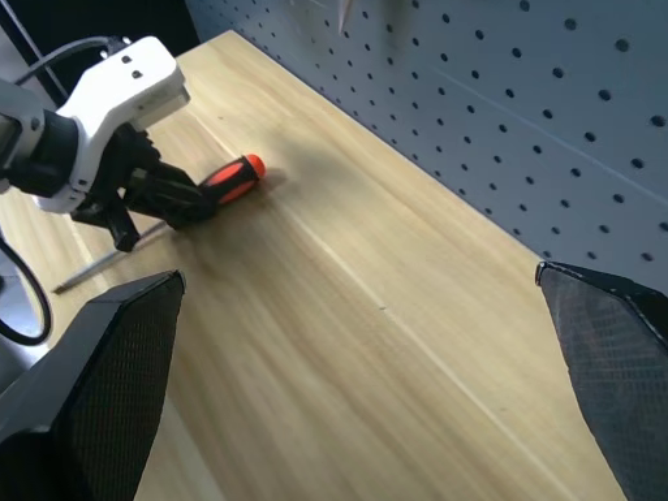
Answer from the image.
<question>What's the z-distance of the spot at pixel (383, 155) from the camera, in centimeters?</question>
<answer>40.7 cm.</answer>
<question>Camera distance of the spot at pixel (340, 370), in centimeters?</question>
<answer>31.3 cm.</answer>
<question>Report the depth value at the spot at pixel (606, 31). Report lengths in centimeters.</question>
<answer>20.7 cm.</answer>
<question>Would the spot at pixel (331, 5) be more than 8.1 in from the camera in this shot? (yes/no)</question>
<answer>Yes.</answer>
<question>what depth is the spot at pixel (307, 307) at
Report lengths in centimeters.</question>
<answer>34.0 cm.</answer>
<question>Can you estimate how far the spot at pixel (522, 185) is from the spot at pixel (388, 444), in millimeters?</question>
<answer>168 mm.</answer>
